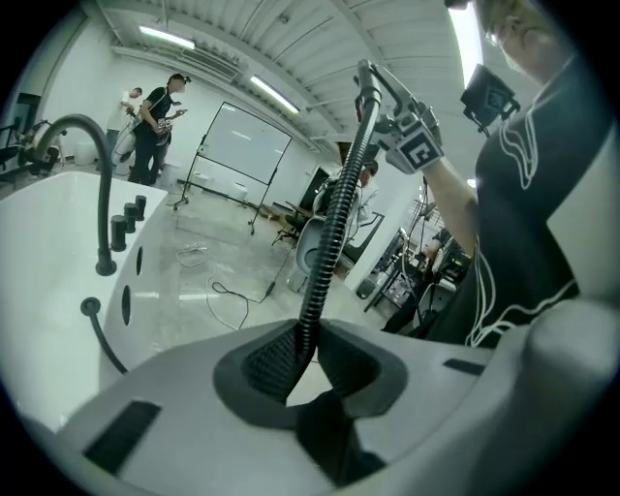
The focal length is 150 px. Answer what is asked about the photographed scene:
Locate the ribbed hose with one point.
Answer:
(329, 232)

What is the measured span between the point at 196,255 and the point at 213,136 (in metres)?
1.700

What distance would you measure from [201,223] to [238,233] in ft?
1.749

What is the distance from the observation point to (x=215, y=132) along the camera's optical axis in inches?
59.43

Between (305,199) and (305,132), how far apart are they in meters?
2.328

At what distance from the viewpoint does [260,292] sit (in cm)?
119.5

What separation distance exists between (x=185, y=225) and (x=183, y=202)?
843mm

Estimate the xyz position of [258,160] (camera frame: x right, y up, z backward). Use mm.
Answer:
(-754, 1345, -1970)

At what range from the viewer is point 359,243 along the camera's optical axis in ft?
8.405

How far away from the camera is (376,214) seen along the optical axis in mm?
2489

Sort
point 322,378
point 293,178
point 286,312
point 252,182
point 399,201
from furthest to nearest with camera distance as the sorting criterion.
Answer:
point 293,178 > point 252,182 > point 399,201 > point 286,312 > point 322,378

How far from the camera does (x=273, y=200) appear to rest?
176.60 inches

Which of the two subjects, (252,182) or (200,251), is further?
(252,182)

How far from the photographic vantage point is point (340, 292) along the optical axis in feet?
6.740

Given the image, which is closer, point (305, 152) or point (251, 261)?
point (251, 261)

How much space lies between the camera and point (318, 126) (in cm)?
306.4

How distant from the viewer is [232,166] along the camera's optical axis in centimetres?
185.1

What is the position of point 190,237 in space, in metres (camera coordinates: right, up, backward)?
(-1.245, 0.112, -1.308)
